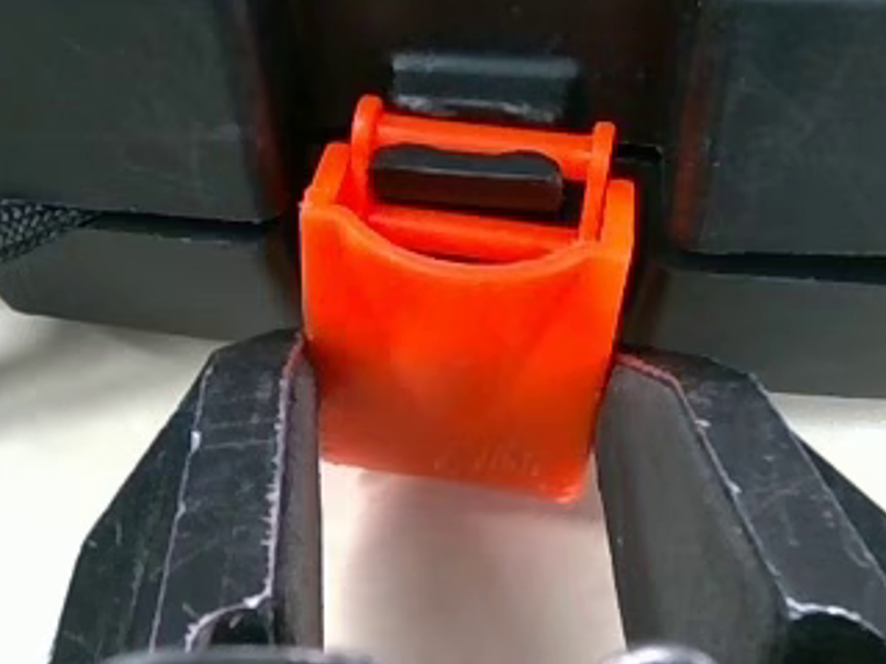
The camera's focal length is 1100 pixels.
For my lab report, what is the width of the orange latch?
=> 2.7cm.
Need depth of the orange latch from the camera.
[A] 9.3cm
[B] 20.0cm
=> [A]
